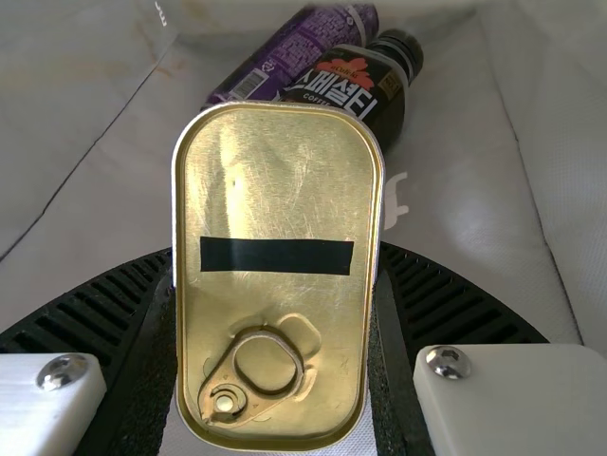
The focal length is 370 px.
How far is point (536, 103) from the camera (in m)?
0.271
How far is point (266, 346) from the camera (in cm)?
9.9
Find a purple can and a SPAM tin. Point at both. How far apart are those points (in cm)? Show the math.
Purple can: at (270, 59), depth ≈ 25.2 cm
SPAM tin: at (276, 199), depth ≈ 9.7 cm
Gap across the image ≈ 10.8 cm
Depth gap = 25.2 - 9.7 = 15.5 cm
Total distance = √(gap across the image² + depth gap²) = √(10.8² + 15.5²) = 18.9 cm
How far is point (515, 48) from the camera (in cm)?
30.0
